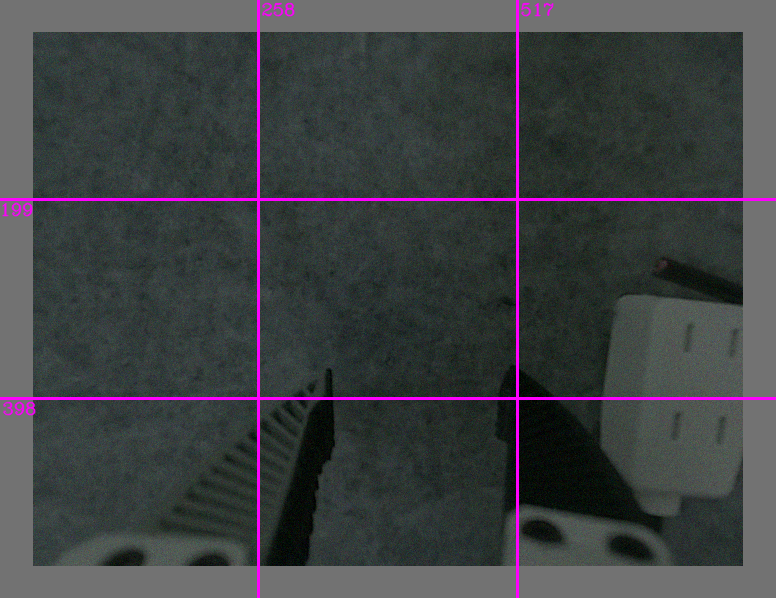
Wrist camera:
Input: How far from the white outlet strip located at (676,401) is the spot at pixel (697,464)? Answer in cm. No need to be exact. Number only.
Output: 2
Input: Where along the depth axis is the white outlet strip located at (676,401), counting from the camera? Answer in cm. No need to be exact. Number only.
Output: 12
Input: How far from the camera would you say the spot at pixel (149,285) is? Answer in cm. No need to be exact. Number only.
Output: 13
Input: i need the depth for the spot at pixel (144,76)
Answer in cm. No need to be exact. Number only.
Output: 12
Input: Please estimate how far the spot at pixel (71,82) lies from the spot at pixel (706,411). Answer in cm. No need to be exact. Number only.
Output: 17
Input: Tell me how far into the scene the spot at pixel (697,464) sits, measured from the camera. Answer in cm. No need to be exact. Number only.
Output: 12
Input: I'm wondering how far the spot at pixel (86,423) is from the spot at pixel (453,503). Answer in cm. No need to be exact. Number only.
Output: 10
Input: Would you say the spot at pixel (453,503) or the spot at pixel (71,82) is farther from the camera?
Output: spot at pixel (453,503)
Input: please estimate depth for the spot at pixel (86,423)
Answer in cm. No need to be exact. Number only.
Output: 13
